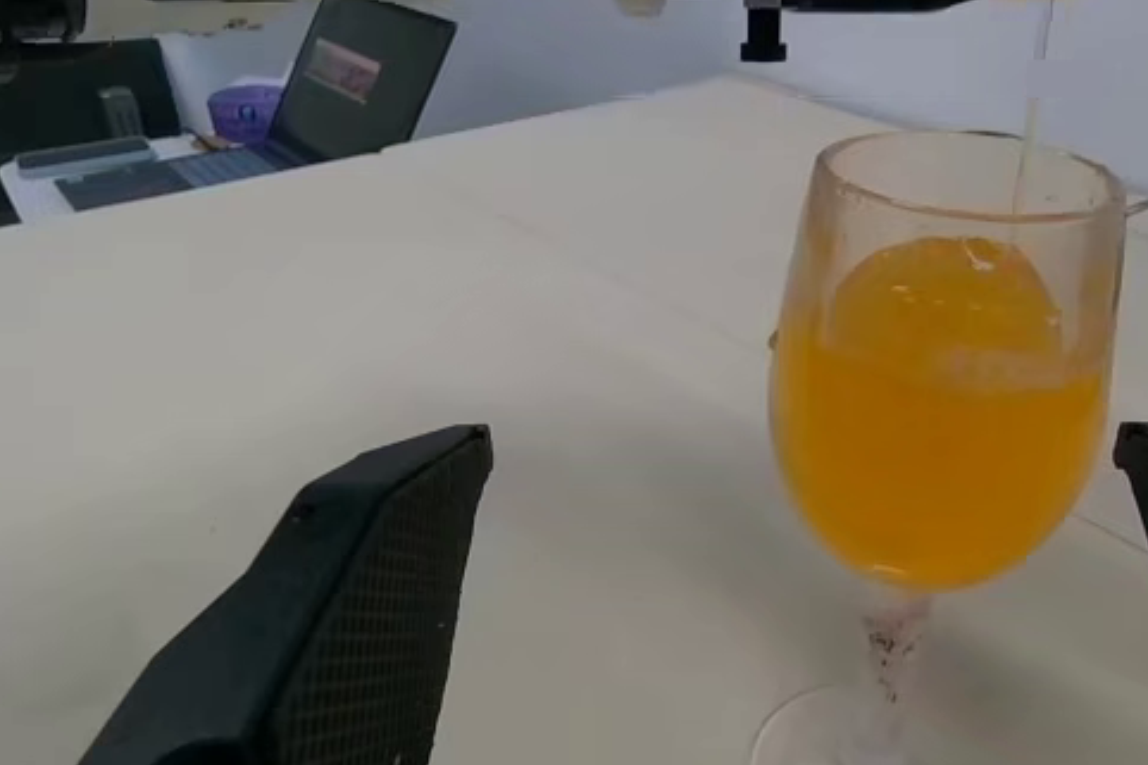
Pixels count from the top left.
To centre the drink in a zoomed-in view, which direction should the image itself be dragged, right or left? left
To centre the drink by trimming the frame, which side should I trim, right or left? left
